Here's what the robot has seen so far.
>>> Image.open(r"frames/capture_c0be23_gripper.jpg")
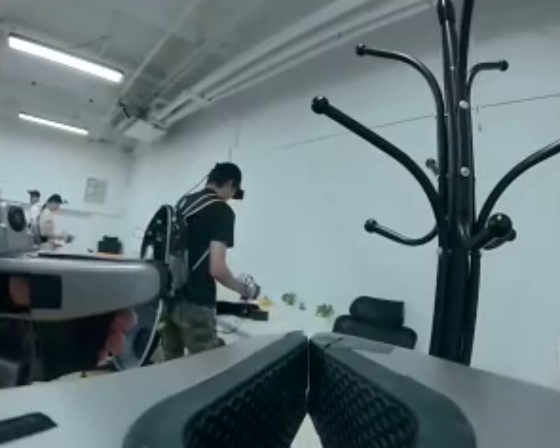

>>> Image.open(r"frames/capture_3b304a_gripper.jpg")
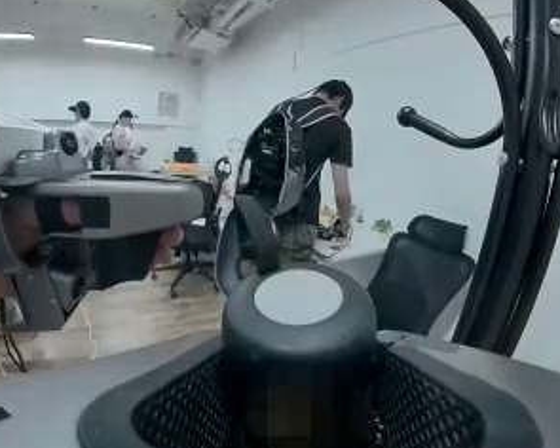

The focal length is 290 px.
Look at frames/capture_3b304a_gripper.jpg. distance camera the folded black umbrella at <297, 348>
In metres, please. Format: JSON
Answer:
{"answer_m": 0.08}
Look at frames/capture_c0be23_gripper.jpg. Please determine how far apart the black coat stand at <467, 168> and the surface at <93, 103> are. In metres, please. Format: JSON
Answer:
{"answer_m": 6.08}
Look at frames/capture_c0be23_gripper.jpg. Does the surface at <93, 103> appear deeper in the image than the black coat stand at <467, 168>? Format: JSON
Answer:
{"answer": true}
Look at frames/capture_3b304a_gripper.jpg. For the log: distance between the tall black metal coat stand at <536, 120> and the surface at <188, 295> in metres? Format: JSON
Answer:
{"answer_m": 2.62}
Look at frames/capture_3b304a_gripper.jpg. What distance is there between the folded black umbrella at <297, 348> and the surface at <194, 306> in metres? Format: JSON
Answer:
{"answer_m": 2.45}
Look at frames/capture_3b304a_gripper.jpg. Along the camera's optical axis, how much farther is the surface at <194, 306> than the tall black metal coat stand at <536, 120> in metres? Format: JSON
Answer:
{"answer_m": 2.19}
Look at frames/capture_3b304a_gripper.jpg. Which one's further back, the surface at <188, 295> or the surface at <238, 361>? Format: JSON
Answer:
{"answer": "surface at <188, 295>"}
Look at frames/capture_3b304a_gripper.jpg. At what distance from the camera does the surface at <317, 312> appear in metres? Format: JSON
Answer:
{"answer_m": 0.09}
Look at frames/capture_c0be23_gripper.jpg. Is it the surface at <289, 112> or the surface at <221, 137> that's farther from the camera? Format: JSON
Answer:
{"answer": "surface at <221, 137>"}
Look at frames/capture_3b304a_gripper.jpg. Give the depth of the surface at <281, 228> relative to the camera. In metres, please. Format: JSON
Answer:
{"answer_m": 1.36}
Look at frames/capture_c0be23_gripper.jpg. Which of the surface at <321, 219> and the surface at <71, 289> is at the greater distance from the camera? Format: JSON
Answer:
{"answer": "surface at <321, 219>"}
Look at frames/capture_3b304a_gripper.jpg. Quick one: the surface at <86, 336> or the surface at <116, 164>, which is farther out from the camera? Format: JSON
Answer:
{"answer": "surface at <116, 164>"}
